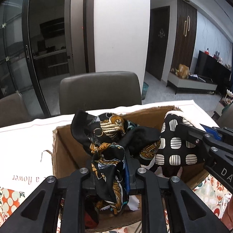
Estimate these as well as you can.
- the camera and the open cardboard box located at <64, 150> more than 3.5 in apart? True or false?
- True.
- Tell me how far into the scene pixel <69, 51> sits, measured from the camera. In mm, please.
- 1079 mm.
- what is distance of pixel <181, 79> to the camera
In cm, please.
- 186.2 cm.
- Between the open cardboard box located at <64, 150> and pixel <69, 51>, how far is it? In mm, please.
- 1337 mm.
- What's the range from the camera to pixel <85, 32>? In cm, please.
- 81.1 cm.
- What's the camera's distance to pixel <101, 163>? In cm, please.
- 8.7 cm.
